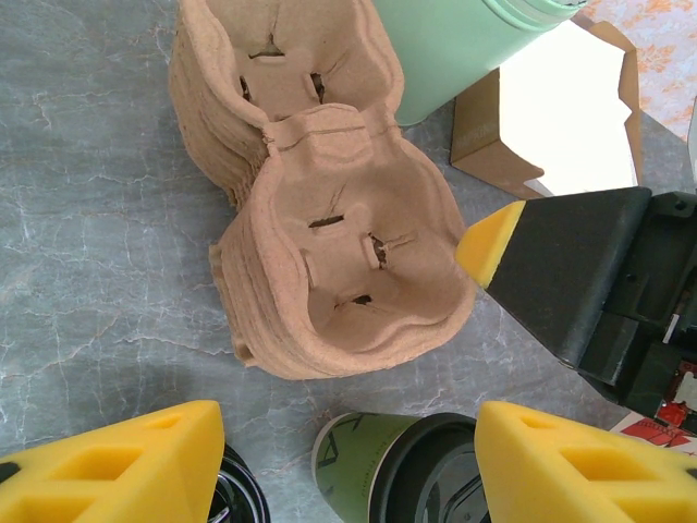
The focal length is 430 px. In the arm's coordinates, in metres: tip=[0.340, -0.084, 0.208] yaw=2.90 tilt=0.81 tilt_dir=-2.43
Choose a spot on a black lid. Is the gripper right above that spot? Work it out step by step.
Black lid: pixel (429, 482)
Going straight down, the gripper lands at: (186, 372)
Gap right in the image ~ 0.086 m
Gap up in the image ~ -0.047 m
Image right, in the arm's axes = (cos(yaw), sin(yaw)) = (cos(2.90), sin(2.90)) = (-0.971, 0.239)
Image up, in the arm's axes = (-sin(yaw), cos(yaw)) = (-0.239, -0.971)
Move = gap right * image right + gap up * image up = 0.086 * (-0.971, 0.239) + (-0.047) * (-0.239, -0.971) = (-0.072, 0.066) m
Goal = tip + move = (0.340, -0.084) + (-0.072, 0.066) = (0.268, -0.018) m
Distance to move = sqrt((-0.072)**2 + 0.066**2) = 0.098 m
Lined up (within 0.02 m)? 0.098 >= 0.02, so no
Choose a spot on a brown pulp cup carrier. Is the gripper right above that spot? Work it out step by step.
Brown pulp cup carrier: pixel (338, 275)
Going straight down, the gripper lands at: (186, 372)
Gap right in the image ~ 0.060 m
Gap up in the image ~ 0.052 m
Image right, in the arm's axes = (cos(yaw), sin(yaw)) = (cos(2.90), sin(2.90)) = (-0.971, 0.239)
Image up, in the arm's axes = (-sin(yaw), cos(yaw)) = (-0.239, -0.971)
Move = gap right * image right + gap up * image up = 0.060 * (-0.971, 0.239) + 0.052 * (-0.239, -0.971) = (-0.071, -0.036) m
Goal = tip + move = (0.340, -0.084) + (-0.071, -0.036) = (0.269, -0.120) m
Distance to move = sqrt((-0.071)**2 + (-0.036)**2) = 0.080 m
Lined up (within 0.02 m)? 0.080 >= 0.02, so no
